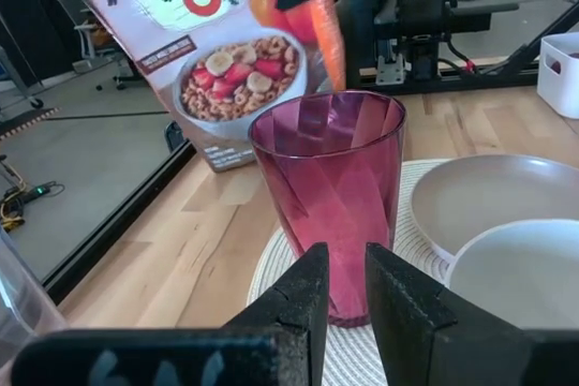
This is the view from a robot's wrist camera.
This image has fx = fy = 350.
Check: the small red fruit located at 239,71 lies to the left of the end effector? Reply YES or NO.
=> YES.
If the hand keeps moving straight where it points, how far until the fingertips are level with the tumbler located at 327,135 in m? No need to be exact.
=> 0.14 m.
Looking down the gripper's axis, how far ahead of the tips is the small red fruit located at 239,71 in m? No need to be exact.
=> 0.35 m.
